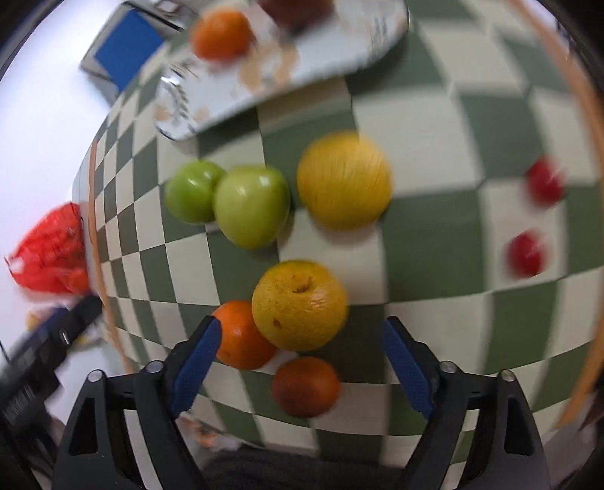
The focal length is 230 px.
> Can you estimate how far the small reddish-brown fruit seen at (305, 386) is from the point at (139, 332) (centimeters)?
~36.4cm
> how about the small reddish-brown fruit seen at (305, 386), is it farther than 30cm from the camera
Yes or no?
No
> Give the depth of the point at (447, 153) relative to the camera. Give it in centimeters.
~12.9cm
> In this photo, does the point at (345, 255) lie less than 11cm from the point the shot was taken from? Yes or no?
No
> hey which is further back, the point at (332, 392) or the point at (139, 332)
The point at (139, 332)
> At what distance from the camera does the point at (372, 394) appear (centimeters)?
~17.8cm
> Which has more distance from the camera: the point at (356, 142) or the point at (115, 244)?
The point at (115, 244)
